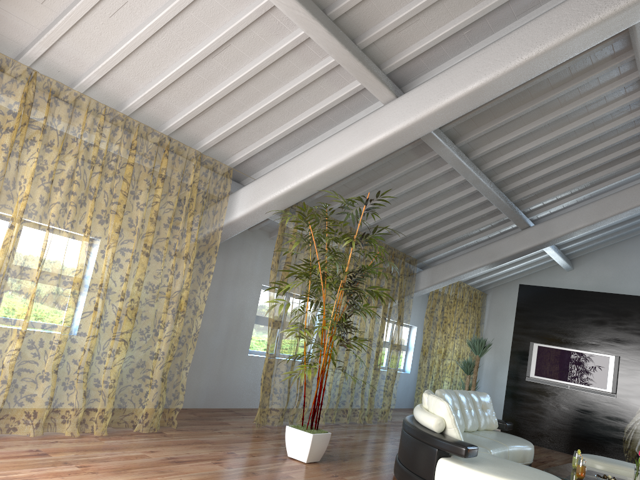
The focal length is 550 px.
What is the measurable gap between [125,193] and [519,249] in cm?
1208

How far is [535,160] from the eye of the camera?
6899 millimetres

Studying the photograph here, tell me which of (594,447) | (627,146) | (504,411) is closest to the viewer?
(627,146)

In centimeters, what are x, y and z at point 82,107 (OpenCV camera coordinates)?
(-442, -246, 1033)

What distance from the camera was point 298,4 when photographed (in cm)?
373

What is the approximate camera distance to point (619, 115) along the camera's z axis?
6391 millimetres

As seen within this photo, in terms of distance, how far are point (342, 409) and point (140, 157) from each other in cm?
615

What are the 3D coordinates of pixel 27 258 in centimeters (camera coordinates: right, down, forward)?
(-490, 31, 927)

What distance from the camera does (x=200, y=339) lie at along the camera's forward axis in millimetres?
6509

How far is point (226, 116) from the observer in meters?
5.04

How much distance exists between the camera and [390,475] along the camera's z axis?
4.96 meters

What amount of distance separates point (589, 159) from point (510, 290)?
4.74 meters

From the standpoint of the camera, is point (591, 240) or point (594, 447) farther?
point (591, 240)

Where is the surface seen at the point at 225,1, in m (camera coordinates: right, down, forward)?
(-0.66, -1.68, 3.91)

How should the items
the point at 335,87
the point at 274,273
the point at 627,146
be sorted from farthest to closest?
the point at 274,273 → the point at 627,146 → the point at 335,87

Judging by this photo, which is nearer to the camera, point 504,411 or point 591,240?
point 504,411

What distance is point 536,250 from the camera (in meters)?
8.36

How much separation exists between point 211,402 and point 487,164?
444 cm

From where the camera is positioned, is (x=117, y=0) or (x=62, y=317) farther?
(x=62, y=317)

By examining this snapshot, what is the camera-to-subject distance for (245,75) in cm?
452

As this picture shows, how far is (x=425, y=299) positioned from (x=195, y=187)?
8171 mm

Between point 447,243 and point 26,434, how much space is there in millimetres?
7255

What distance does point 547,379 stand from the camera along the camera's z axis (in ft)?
29.8
